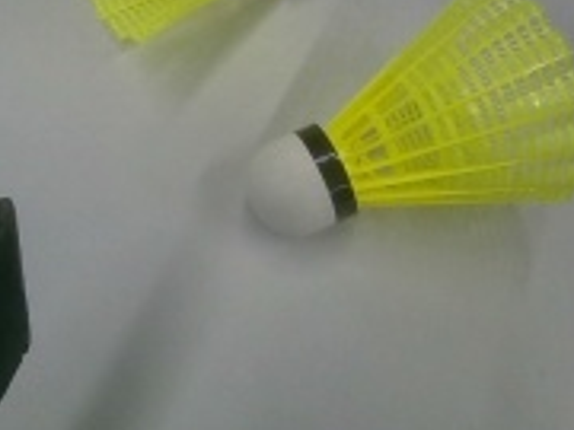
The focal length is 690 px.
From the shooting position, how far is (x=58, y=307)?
0.166 m

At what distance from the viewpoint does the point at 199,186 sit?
189 mm

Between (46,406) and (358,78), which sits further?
(358,78)

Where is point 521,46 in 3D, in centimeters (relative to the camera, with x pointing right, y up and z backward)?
(5.6, 4.1, -16.7)

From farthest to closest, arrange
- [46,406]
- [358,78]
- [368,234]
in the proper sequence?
[358,78] → [368,234] → [46,406]

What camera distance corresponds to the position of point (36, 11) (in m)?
0.200

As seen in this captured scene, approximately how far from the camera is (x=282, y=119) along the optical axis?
206mm

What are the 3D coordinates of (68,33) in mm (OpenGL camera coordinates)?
(-64, 54, -199)

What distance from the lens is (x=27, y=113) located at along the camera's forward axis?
0.185 metres

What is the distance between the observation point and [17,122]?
0.183m

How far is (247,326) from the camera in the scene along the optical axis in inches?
6.93

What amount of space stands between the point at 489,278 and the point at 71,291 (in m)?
0.115

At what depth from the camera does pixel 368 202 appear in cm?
17.9

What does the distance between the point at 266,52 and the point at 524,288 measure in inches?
4.12

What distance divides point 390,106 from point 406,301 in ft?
0.176

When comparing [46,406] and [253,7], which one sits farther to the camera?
[253,7]

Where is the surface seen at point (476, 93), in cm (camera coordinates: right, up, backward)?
(4.6, 3.0, -17.0)

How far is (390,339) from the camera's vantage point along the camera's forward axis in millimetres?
185

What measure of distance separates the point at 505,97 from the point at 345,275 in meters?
0.062

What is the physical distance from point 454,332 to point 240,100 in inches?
3.54

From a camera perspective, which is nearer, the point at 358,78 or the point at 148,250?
the point at 148,250

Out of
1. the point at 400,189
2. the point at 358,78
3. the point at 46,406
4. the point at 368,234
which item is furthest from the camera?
the point at 358,78

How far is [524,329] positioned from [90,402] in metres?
0.118
